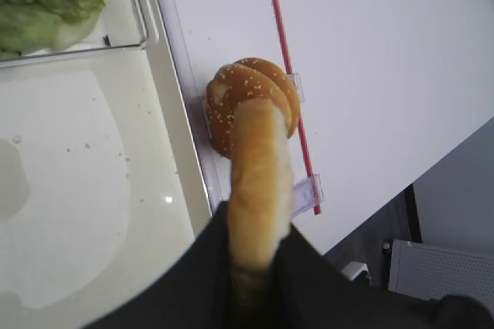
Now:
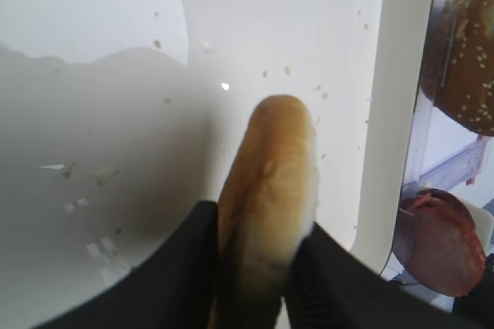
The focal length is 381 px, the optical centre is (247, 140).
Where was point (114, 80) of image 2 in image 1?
out of view
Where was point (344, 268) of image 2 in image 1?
on the gripper
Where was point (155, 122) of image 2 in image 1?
out of view
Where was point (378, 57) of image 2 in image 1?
[167, 130]
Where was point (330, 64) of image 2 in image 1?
[125, 138]
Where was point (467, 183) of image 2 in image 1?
[316, 213]
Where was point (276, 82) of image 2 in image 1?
[80, 155]
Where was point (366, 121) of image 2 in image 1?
[175, 173]
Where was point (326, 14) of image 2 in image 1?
[109, 110]
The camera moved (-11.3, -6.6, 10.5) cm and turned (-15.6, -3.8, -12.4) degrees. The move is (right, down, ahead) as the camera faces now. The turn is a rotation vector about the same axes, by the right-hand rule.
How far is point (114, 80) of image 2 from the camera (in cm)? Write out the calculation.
Match in image 1: out of view, so can't triangulate
Depth by eye ~ 13.5 cm
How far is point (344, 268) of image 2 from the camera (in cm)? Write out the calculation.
Match in image 1: it moves with the camera, so can't triangulate
Depth by eye ~ 7.8 cm
